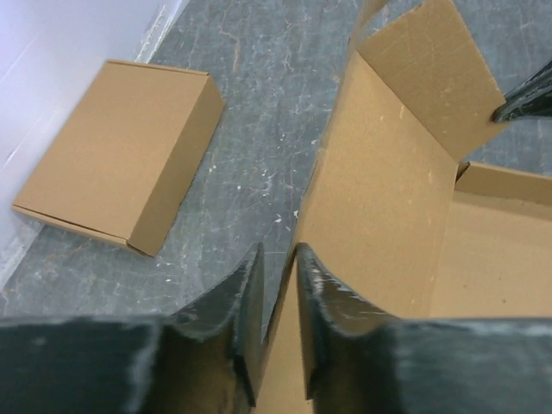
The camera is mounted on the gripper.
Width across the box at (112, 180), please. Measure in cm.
19.7 cm.
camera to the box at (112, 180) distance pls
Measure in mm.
422 mm.
